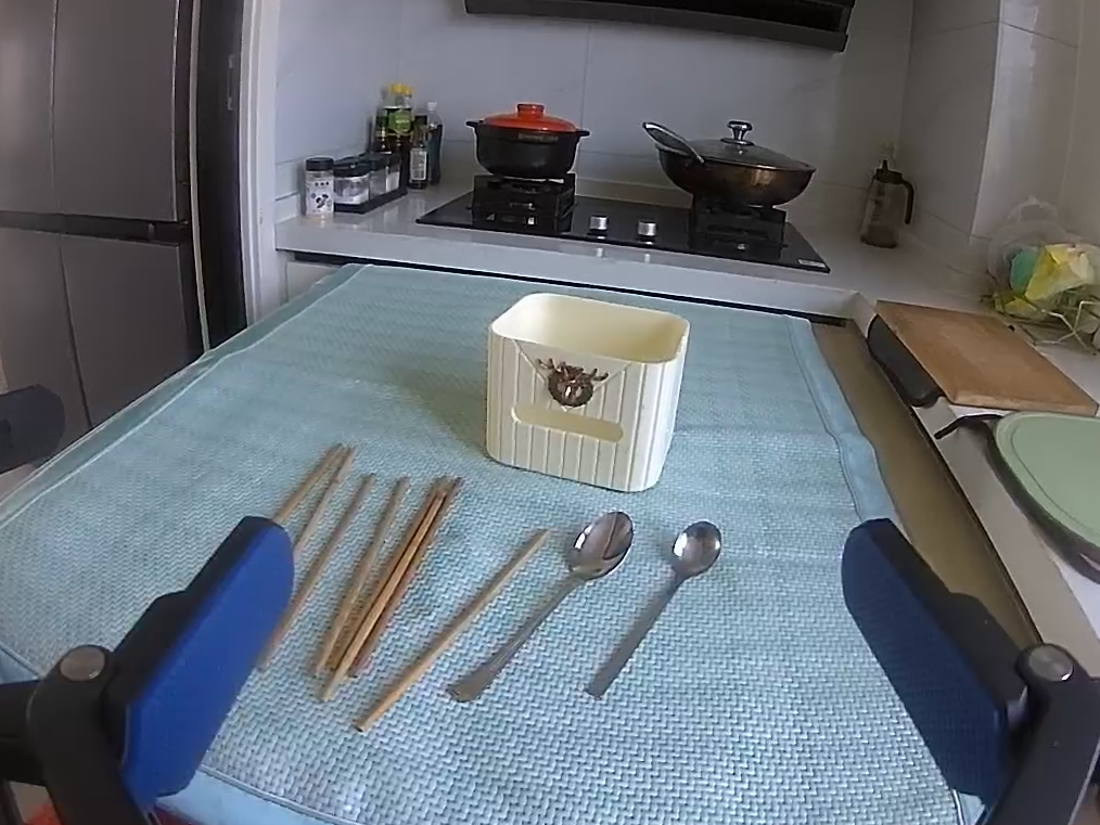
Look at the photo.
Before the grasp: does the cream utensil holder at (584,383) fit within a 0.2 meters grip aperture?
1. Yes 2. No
1
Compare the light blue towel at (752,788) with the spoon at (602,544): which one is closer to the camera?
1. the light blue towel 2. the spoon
1
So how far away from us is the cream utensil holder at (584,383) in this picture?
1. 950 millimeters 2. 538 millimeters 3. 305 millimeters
2
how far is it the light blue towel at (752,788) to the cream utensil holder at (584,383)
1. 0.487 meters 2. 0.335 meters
2
